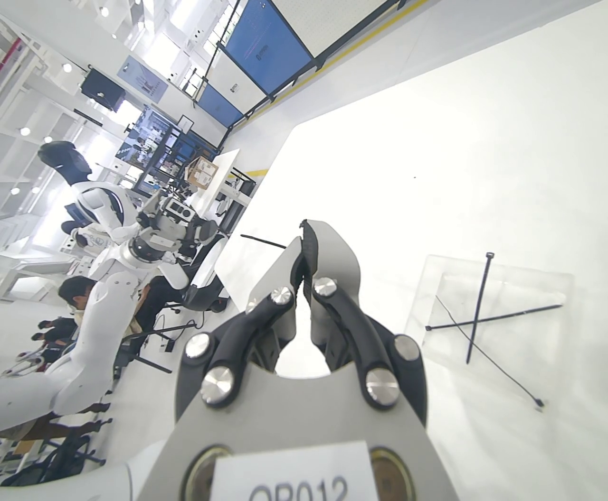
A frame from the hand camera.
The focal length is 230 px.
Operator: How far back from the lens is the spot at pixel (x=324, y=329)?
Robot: 0.3 ft
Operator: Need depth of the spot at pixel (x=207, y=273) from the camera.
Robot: 6.1 ft
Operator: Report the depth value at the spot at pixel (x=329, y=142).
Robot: 1.7 ft
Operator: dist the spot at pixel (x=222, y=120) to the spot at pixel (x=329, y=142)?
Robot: 16.0 ft
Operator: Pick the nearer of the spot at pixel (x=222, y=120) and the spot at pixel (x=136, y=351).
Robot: the spot at pixel (x=136, y=351)
